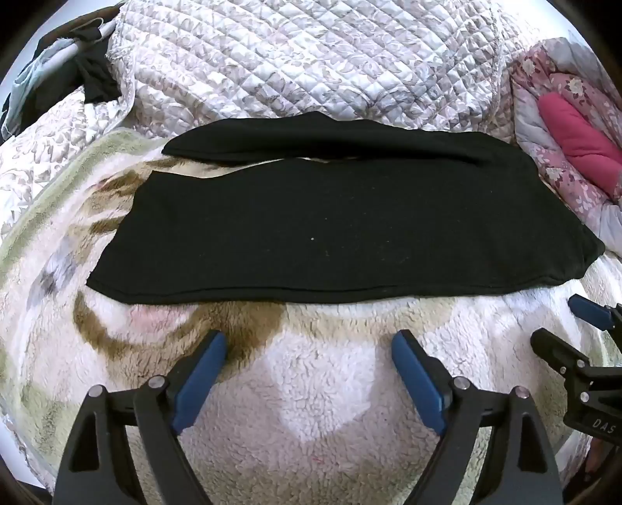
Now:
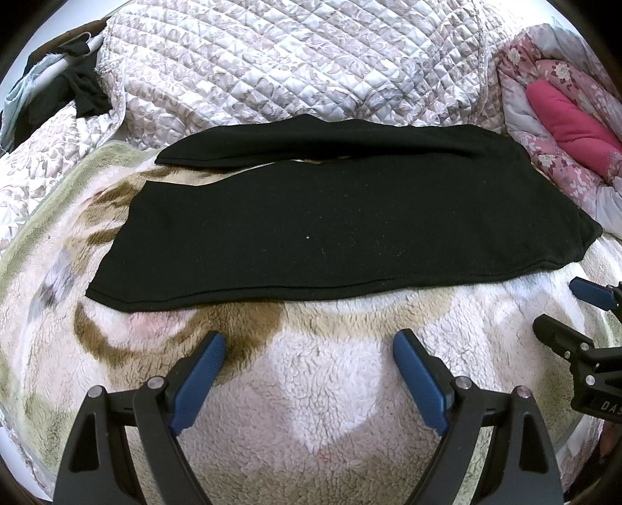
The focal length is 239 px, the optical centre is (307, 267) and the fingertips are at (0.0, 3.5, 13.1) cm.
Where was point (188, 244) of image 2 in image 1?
[196, 238]
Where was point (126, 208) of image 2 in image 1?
[131, 197]
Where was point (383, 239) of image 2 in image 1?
[387, 244]
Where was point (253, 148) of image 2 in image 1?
[261, 144]
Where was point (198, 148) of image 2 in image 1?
[205, 140]
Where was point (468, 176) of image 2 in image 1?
[477, 185]
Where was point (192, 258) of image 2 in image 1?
[198, 252]
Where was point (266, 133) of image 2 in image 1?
[275, 128]
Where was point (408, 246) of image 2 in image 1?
[414, 252]
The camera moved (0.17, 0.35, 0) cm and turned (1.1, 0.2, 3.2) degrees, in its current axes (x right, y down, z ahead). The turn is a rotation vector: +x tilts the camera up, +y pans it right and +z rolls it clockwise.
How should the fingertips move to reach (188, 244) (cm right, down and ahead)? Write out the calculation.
In image 1: (196, 238)
Lens distortion: small
Corrected for the turn = (196, 238) rotated by (-1.1, -0.2, -3.2) degrees = (194, 249)
Parallax in x = 194 - 188 = 6 px, too small to triangulate
Estimated depth ≈ 16.2 cm
Right of the camera ≈ -8.8 cm
Down from the camera ≈ -1.7 cm
Offset = (right, down, depth) - fingertips = (-8.8, -1.7, 16.2) - (0.0, 3.5, 13.1) = (-8.8, -5.2, 3.1) cm
Between the fingers? no
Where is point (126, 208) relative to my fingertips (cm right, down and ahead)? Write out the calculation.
In image 1: (131, 197)
Lens distortion: too large to triangulate
Estimated depth ≈ 19.3 cm
Right of the camera ≈ -18.9 cm
Down from the camera ≈ -6.2 cm
Offset = (right, down, depth) - fingertips = (-18.9, -6.2, 19.3) - (0.0, 3.5, 13.1) = (-18.9, -9.7, 6.2) cm
Between the fingers? no
